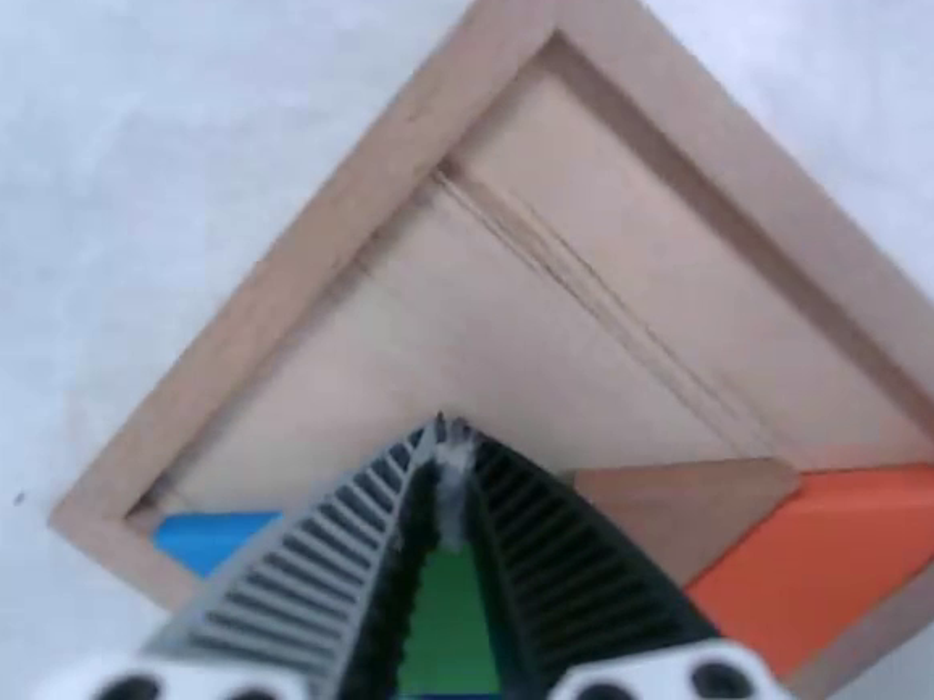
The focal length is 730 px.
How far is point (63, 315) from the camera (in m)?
0.12
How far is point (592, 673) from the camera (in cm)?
7.5
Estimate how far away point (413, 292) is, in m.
0.12
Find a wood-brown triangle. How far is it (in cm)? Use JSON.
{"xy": [681, 505], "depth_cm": 12.1}
